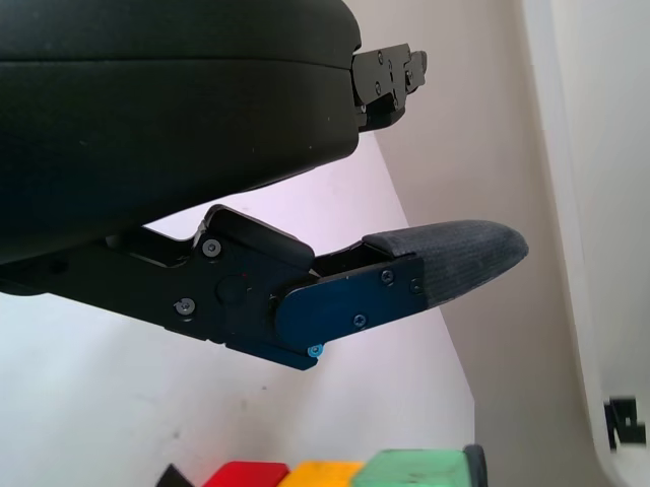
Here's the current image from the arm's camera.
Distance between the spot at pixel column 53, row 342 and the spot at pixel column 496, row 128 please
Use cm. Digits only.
61
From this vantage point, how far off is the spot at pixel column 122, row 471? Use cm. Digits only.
19
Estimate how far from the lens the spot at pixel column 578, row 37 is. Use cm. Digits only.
51
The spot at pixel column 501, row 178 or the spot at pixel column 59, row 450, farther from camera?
spot at pixel column 501, row 178
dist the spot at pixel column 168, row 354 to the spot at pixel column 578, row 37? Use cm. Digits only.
60
